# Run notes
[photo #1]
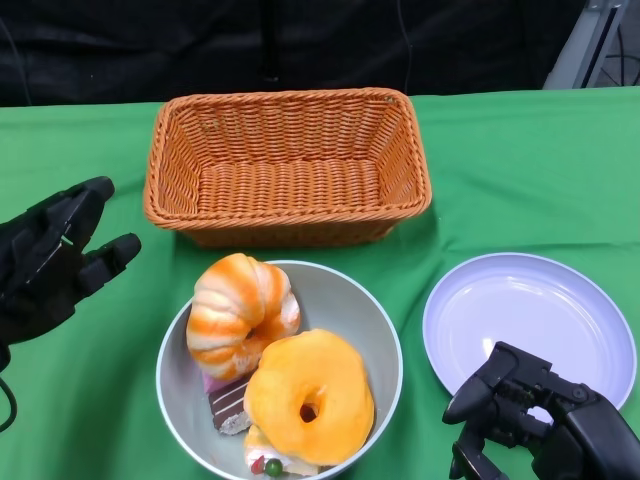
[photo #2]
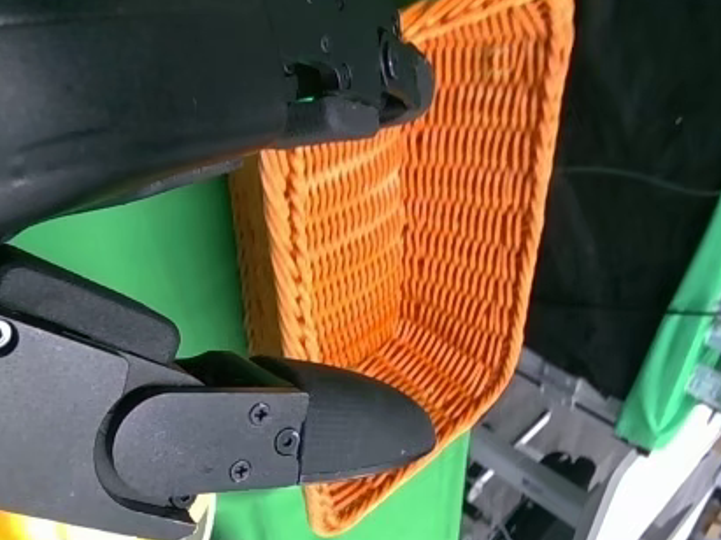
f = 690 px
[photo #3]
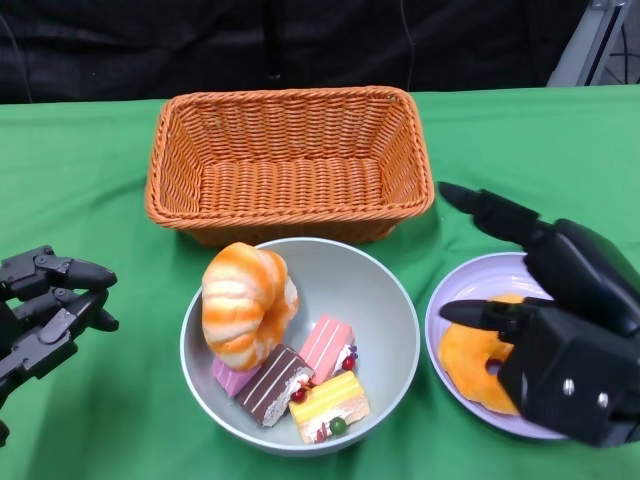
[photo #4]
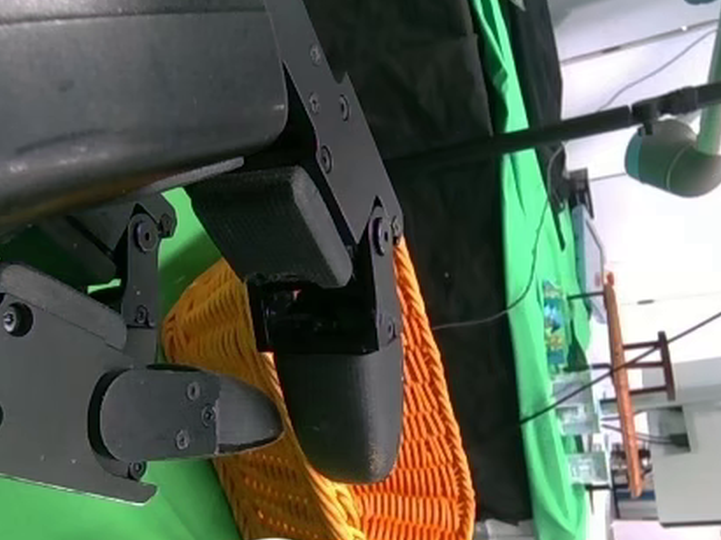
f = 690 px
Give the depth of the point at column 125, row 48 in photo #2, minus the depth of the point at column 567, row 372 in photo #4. -97.5 centimetres
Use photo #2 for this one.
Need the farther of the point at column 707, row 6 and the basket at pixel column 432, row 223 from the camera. The point at column 707, row 6
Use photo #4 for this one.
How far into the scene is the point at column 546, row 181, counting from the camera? Approx. 112.6 centimetres
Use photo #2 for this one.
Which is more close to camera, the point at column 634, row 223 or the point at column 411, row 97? The point at column 411, row 97
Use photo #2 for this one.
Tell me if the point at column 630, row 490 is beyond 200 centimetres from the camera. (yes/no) No
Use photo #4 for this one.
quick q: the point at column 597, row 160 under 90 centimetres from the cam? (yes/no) No
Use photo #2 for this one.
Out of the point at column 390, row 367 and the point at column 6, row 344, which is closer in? The point at column 6, row 344
